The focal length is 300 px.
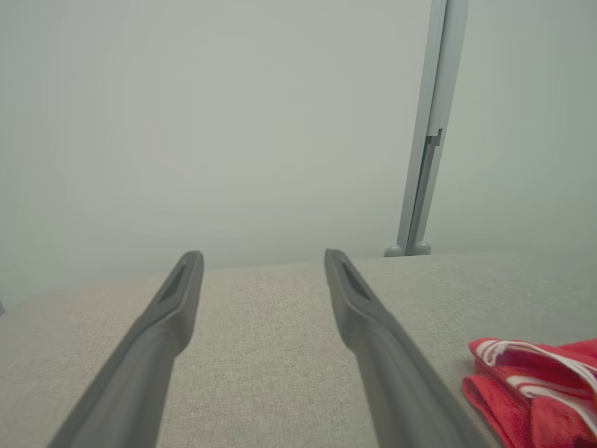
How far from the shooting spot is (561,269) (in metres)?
0.409

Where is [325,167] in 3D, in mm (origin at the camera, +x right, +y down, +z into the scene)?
(56, -118, 649)

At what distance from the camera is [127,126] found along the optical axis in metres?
0.543

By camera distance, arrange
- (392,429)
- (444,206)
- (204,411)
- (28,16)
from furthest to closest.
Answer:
1. (444,206)
2. (28,16)
3. (204,411)
4. (392,429)

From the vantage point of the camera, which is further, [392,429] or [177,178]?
[177,178]

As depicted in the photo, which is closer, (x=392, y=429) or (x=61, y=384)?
(x=392, y=429)

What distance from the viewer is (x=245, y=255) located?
0.682 metres

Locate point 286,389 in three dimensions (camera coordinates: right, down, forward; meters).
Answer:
(-0.008, 0.126, 0.225)

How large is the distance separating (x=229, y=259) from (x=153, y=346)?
2.052ft

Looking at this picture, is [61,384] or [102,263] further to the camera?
[102,263]

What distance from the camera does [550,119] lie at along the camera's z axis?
0.708 metres

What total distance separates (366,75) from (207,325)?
0.543 m

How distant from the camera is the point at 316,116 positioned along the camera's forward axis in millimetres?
610

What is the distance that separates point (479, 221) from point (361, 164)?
348mm

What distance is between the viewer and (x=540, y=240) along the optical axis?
0.825m

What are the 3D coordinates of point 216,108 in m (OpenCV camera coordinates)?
(-0.155, -0.218, 0.567)

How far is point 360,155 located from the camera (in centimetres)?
65.7

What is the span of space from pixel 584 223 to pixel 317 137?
29.92 inches

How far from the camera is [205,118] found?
569mm

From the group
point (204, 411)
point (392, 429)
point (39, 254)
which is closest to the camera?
point (392, 429)

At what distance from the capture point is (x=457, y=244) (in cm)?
79.0

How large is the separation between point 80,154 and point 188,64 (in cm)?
26.5

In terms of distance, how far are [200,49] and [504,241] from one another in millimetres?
831
